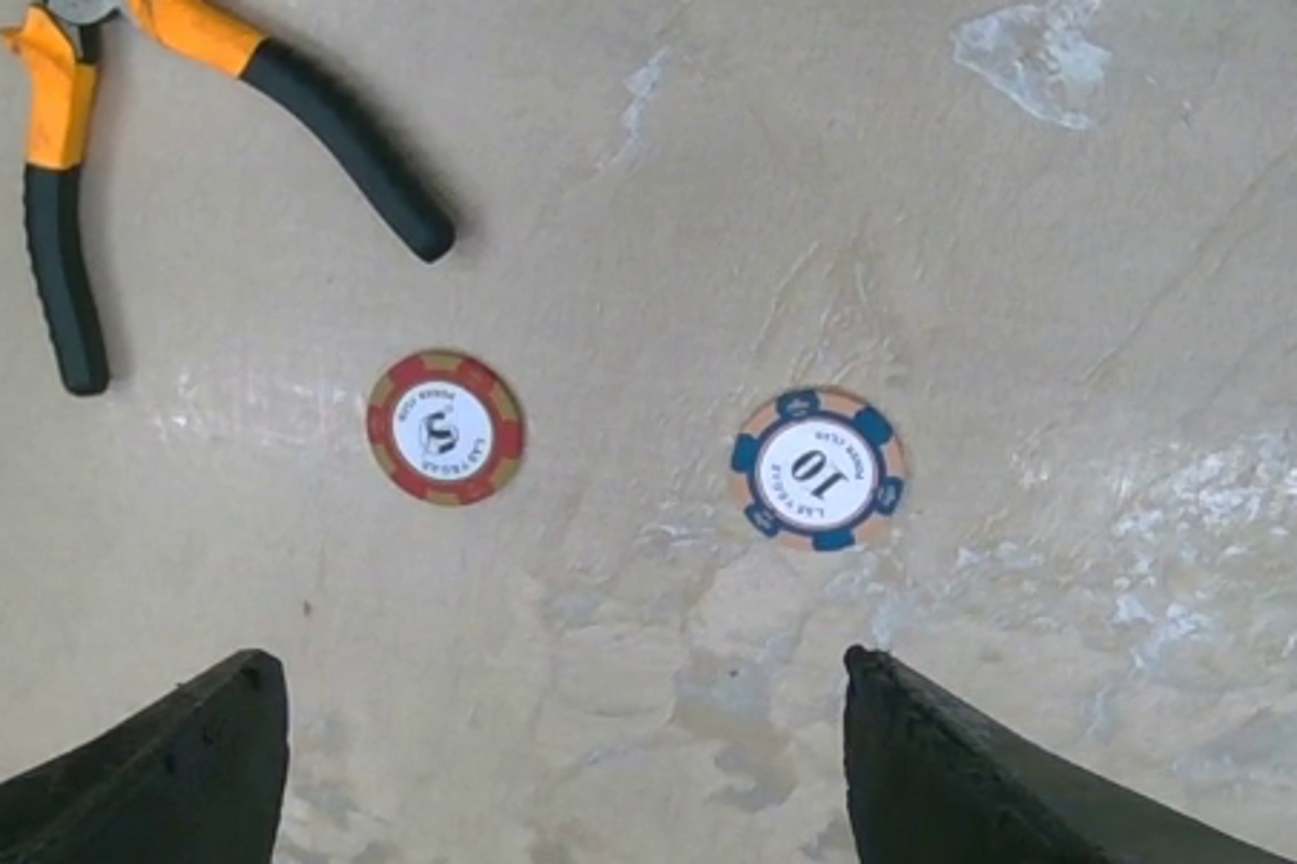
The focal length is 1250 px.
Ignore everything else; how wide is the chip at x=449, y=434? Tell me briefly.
Edge to edge, the chip at x=449, y=434 spans 0.040 m.

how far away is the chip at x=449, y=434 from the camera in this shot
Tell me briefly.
The chip at x=449, y=434 lies at roughly 0.310 m from the camera.

